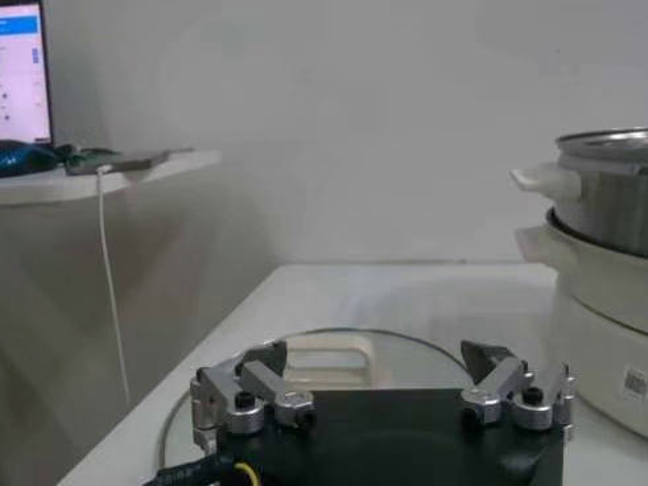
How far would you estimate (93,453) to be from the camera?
1.211 feet

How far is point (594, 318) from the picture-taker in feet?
1.07

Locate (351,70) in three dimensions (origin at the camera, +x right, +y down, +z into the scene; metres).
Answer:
(0.044, -0.270, 0.681)

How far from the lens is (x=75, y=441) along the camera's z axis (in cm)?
107.2

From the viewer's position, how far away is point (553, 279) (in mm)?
621

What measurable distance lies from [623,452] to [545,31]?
55.6 centimetres

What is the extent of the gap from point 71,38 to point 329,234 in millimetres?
557

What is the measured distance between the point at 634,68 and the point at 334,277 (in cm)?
53.6

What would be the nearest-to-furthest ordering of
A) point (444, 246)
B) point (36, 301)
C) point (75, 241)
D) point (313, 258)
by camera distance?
1. point (444, 246)
2. point (313, 258)
3. point (75, 241)
4. point (36, 301)

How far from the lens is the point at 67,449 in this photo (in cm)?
108.8

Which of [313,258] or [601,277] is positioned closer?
[601,277]

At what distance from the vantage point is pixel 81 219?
88.2cm

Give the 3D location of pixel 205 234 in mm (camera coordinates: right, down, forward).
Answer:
(-220, -16, 826)

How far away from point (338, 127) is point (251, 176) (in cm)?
17.7

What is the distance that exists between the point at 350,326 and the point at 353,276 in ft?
0.56

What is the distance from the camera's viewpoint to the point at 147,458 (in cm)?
35.0

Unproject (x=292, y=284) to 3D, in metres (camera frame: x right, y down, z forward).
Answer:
(-0.049, 0.066, 0.694)

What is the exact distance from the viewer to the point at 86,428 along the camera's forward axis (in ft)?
3.45

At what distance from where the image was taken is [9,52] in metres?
0.71

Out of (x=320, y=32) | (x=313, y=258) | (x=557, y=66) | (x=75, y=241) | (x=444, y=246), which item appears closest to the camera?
(x=557, y=66)

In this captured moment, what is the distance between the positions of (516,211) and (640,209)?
422mm

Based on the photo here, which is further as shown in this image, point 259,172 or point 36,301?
point 36,301
